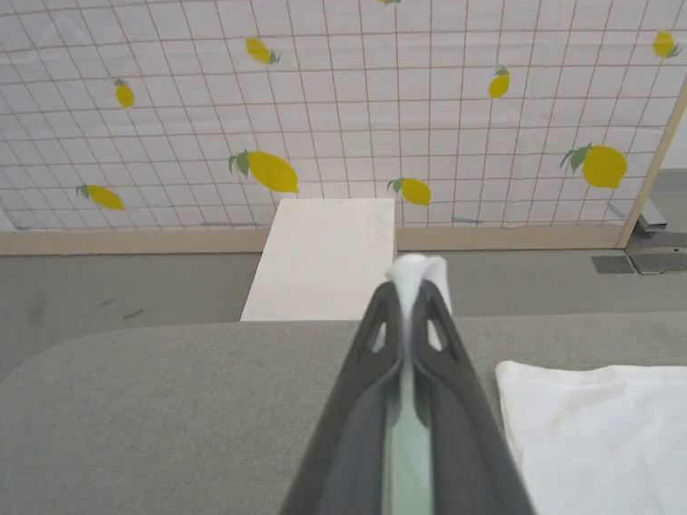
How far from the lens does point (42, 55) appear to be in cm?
70.5

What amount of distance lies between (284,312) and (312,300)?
0.045 m

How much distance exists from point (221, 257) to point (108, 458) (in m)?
0.695

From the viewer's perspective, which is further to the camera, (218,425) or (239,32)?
(239,32)

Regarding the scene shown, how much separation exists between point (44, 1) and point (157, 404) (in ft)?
2.057

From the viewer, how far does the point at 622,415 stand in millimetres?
273

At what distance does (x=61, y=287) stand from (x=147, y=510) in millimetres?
857

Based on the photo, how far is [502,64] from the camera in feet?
2.098

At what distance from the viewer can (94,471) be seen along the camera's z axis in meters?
0.304

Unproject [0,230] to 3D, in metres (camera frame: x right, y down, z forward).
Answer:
(-0.729, -0.058, 0.997)

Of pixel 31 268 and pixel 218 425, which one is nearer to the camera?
pixel 218 425

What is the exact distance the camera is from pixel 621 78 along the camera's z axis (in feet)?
2.066

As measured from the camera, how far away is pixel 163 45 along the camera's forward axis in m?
0.676

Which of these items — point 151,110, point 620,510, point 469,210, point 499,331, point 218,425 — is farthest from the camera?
point 469,210

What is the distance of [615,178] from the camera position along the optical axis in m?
0.751

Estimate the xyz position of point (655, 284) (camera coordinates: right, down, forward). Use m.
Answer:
(0.612, 0.052, 0.802)

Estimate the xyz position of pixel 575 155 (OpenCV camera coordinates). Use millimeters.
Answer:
(401, -178, 728)

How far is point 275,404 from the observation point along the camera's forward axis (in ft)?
1.047

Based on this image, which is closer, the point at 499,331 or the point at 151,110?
the point at 499,331

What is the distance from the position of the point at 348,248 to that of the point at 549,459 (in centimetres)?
52.5

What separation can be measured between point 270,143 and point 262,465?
23.54 inches

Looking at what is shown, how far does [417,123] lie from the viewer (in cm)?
72.4

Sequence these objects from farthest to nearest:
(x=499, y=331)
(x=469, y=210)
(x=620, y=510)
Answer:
1. (x=469, y=210)
2. (x=499, y=331)
3. (x=620, y=510)
